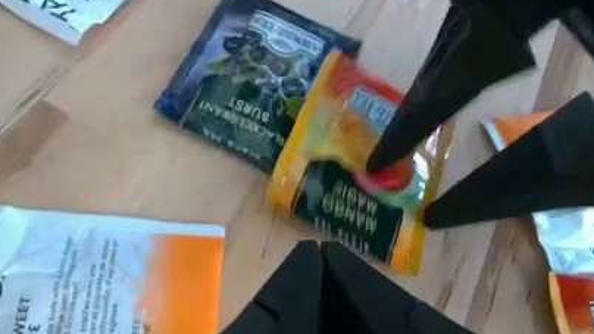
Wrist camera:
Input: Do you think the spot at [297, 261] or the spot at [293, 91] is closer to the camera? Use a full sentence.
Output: Of the spot at [297, 261] and the spot at [293, 91], the lower depth value goes to the spot at [297, 261].
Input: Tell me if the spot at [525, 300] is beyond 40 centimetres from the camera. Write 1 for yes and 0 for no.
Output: 0
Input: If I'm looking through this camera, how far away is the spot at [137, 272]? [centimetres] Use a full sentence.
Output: The photo places the spot at [137, 272] at a depth of 15.3 centimetres.
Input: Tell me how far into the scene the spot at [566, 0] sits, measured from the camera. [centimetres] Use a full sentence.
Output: The spot at [566, 0] sits 13.2 centimetres from the camera.
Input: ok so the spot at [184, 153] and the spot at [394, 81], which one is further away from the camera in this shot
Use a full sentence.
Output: Depth comparison of the spot at [184, 153] and the spot at [394, 81]: the farther is the spot at [394, 81].
